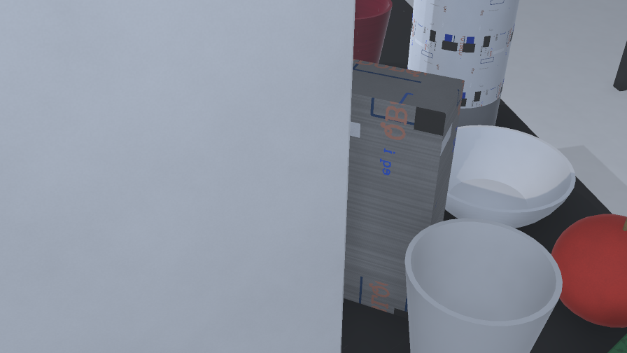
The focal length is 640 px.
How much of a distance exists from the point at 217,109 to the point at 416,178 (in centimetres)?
15.1

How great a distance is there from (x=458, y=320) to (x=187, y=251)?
0.131 meters

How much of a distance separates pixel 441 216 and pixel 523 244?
2.60 inches

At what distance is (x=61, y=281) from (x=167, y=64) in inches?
3.88

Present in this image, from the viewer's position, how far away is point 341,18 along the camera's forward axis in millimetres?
245

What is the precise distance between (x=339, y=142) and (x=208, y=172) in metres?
0.058

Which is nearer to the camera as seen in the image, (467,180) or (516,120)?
(467,180)

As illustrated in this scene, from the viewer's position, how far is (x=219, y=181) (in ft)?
0.859

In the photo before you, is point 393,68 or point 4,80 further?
point 393,68

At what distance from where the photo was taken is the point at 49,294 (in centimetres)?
25.5

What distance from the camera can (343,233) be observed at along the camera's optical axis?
0.310m

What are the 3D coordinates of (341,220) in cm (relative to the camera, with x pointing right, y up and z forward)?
(1.3, -2.1, 30.5)

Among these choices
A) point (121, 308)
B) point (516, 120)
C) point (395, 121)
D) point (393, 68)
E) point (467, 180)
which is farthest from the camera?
point (516, 120)

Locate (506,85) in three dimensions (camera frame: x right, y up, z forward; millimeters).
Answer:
(752, 354, 2513)

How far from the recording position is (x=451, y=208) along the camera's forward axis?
474 mm

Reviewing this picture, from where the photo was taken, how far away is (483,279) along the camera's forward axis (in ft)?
1.234

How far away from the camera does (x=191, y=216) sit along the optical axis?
265 mm

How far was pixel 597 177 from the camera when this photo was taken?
2015 millimetres

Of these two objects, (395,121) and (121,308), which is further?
(395,121)

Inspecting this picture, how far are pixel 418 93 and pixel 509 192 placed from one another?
217mm

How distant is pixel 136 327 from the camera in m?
0.285

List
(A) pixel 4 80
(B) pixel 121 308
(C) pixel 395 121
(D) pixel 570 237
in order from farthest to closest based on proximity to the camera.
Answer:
1. (D) pixel 570 237
2. (C) pixel 395 121
3. (B) pixel 121 308
4. (A) pixel 4 80

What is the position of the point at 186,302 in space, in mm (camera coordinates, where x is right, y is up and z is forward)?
(-57, -57, 290)
